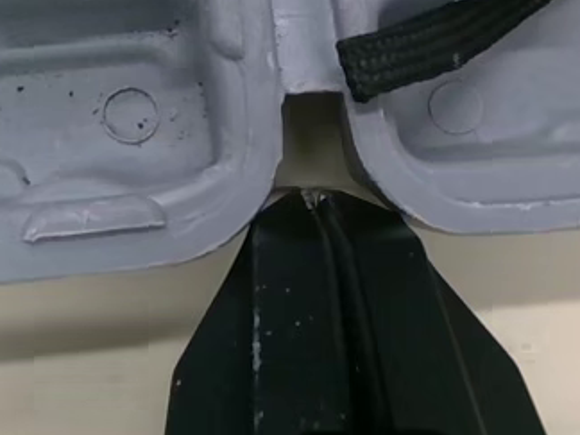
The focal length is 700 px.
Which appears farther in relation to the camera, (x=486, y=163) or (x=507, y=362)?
(x=486, y=163)

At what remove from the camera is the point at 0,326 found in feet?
0.321

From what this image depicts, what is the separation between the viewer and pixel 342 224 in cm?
8.5

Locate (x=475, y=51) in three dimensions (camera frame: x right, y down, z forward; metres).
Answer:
(0.025, -0.022, 0.092)

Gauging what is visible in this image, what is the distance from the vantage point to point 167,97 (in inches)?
3.79

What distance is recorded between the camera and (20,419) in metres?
0.099

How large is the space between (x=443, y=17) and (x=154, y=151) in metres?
0.042

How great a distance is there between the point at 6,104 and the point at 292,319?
0.054 m

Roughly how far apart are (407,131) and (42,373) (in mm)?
62

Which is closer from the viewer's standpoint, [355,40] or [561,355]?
[355,40]

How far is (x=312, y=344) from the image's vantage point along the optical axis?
6.6 cm

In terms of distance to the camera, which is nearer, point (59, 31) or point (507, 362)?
point (507, 362)

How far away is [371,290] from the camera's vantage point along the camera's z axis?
0.241ft

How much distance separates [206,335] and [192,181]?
0.064ft

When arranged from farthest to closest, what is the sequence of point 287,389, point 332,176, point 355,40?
point 332,176, point 355,40, point 287,389

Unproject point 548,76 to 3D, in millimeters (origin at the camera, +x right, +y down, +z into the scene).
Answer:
(40, -22, 109)

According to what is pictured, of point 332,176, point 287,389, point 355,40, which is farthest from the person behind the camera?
point 332,176

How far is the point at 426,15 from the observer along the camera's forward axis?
8.9cm

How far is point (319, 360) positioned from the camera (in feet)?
0.212

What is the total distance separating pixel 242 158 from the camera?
83mm

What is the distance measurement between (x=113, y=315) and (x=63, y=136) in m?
0.026

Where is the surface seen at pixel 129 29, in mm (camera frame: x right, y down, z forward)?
(-23, -27, 97)

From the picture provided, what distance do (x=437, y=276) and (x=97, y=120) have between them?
0.051 metres
